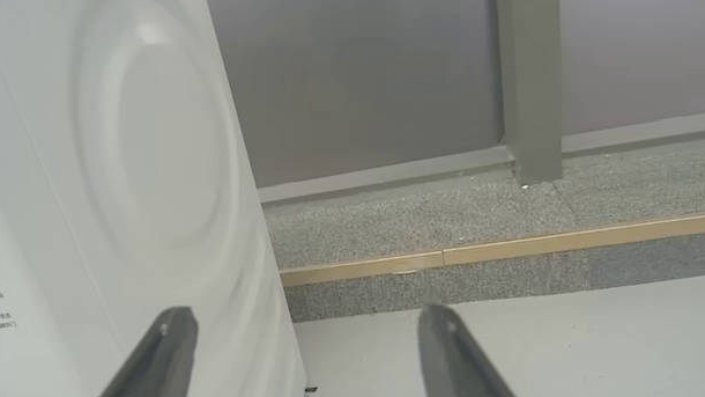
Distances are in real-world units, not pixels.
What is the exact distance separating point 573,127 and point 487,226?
1.153 feet

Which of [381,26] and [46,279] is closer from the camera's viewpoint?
[46,279]

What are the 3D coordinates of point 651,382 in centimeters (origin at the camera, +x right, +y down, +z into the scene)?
(40.2, 24.9, 77.8)

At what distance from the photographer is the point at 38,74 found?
1.124 ft

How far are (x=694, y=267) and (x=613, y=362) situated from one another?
0.271m

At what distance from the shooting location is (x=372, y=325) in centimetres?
101.5

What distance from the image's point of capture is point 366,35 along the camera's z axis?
123.9 cm

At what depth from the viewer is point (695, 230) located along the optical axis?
37.52 inches

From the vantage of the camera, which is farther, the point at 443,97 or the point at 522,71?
the point at 443,97

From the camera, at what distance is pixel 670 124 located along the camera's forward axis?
3.972 feet

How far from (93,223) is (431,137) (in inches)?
39.96

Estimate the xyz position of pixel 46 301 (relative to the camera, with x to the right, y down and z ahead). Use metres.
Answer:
(-0.182, 0.061, 0.320)

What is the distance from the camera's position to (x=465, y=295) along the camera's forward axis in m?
1.024

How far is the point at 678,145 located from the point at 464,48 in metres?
0.481

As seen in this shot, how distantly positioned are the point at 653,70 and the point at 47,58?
1.166 m

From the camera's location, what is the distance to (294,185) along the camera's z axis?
1.330 meters

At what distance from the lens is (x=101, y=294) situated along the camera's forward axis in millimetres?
374

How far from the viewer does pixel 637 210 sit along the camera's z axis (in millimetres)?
1003

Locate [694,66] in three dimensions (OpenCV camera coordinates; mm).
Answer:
(673, -259, 1186)

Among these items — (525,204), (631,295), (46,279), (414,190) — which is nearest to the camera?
(46,279)

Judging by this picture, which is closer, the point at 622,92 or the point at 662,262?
the point at 662,262

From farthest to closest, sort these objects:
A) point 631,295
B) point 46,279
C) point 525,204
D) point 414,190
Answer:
point 414,190
point 525,204
point 631,295
point 46,279

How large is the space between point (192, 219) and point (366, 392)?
0.456 meters
